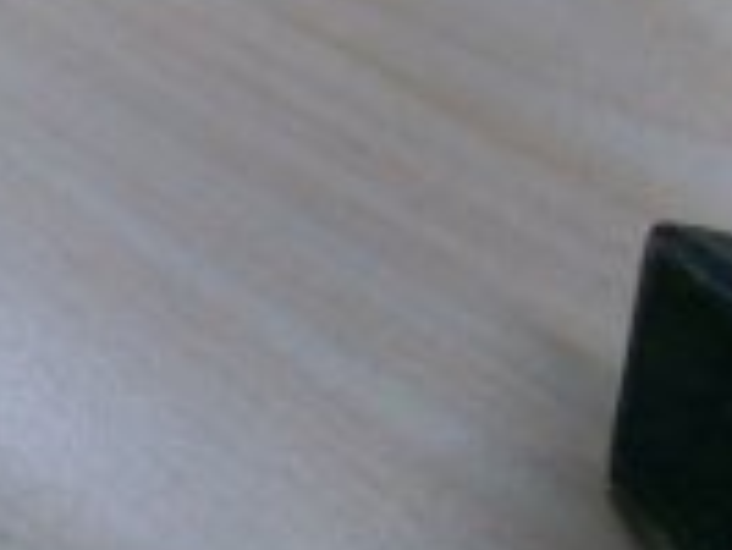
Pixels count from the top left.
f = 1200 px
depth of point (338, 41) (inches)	5
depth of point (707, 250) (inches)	4
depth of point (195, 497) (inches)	4
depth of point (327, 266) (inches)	5
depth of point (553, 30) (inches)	5
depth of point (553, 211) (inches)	5
